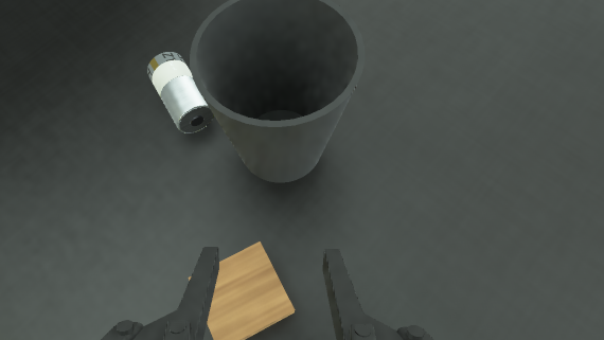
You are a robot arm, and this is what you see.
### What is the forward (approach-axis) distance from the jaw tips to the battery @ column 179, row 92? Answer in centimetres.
roughly 10.7 centimetres

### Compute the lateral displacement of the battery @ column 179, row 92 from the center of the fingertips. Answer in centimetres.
left by 5.8 centimetres

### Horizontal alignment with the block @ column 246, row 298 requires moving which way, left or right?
left

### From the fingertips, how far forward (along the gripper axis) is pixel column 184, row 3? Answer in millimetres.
roughly 199 millimetres

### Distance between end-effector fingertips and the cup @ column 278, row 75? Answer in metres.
roughly 0.119 metres

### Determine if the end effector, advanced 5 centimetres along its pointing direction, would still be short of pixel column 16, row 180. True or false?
true

